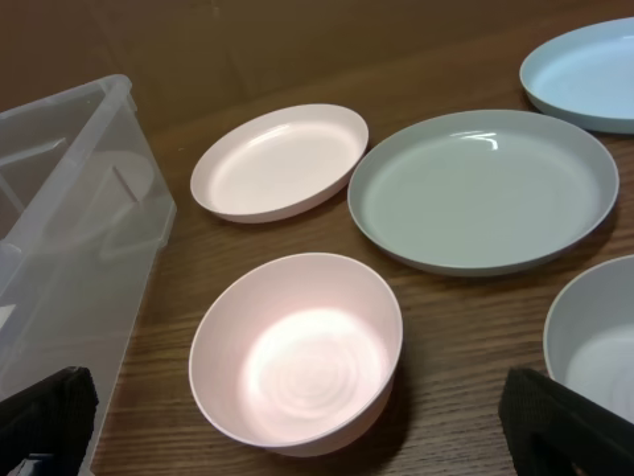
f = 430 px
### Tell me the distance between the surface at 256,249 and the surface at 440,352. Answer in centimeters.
About 17.5 centimeters

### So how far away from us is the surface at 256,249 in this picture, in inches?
About 14.4 inches

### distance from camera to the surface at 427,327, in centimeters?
About 27.1 centimeters

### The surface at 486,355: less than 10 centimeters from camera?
Nope

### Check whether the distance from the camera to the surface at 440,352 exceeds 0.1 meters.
Yep

